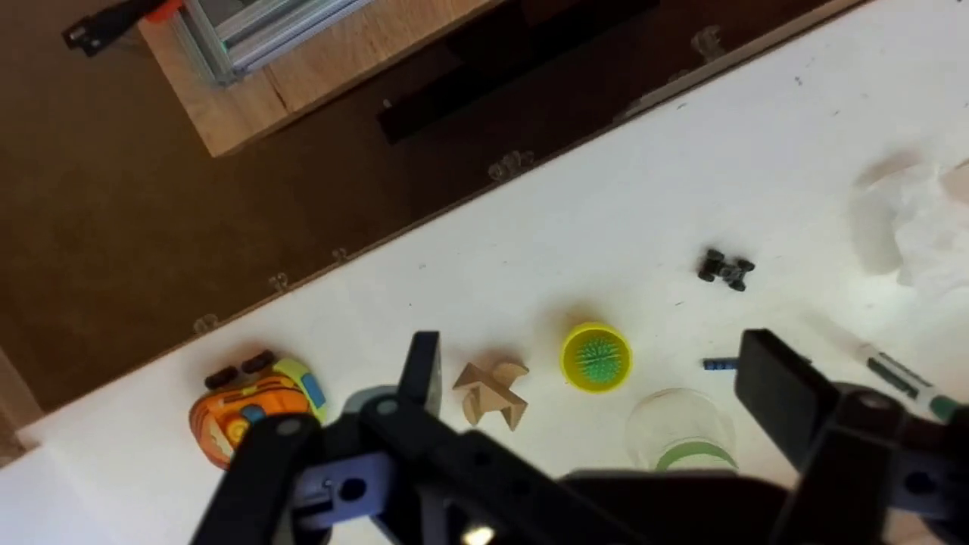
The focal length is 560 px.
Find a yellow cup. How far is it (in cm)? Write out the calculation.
Position in the image: (596, 358)
Edges: (559, 357), (631, 357)
Size in pixels = 631 - 559 = 72 px
Real size: about 5.7 cm
Depth = focal length * real size / size in pixels = 560 * 5.7 / 72 = 44.3 cm
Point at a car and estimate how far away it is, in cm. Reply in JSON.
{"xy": [253, 405], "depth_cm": 46.7}
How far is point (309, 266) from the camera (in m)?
1.319
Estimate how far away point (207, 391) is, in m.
0.487
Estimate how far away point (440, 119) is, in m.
1.171
